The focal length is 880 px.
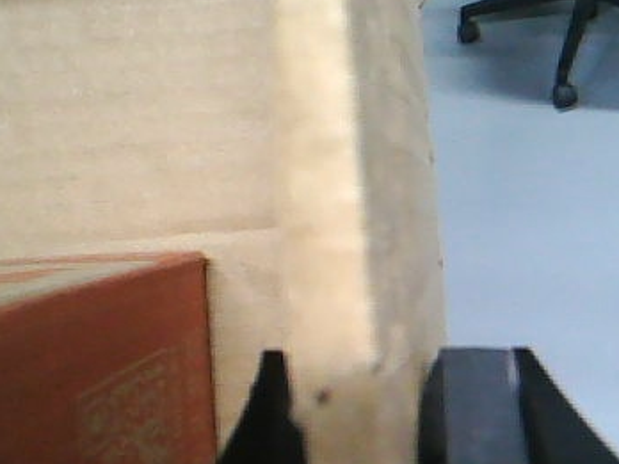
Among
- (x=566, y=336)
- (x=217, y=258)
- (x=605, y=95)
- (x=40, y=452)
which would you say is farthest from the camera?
(x=605, y=95)

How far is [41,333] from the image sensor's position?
21.1cm

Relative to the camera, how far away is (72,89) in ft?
0.901

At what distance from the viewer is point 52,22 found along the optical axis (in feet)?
0.903

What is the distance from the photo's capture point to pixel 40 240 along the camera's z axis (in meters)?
0.282

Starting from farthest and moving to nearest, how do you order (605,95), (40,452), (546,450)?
1. (605,95)
2. (40,452)
3. (546,450)

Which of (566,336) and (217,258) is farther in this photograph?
(566,336)

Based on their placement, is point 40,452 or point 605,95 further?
point 605,95

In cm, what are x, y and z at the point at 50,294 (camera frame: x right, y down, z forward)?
(-6.0, 1.4, 21.6)

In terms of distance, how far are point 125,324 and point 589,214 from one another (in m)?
1.352

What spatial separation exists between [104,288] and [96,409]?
0.100 feet

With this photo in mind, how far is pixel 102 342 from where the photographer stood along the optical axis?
0.772 ft

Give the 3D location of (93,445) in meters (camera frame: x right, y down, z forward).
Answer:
(-0.054, 0.053, 0.232)

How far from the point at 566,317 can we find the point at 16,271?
1.201 m

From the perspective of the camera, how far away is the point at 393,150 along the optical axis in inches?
4.55

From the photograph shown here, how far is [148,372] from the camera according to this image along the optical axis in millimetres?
257

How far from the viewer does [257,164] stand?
0.869 feet

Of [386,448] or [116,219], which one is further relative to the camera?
[116,219]

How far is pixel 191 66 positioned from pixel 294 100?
0.182m

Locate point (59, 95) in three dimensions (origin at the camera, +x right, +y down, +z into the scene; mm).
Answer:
(-76, -42, 275)

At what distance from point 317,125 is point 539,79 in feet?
5.806

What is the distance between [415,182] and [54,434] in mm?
121

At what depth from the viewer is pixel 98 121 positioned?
0.273 metres
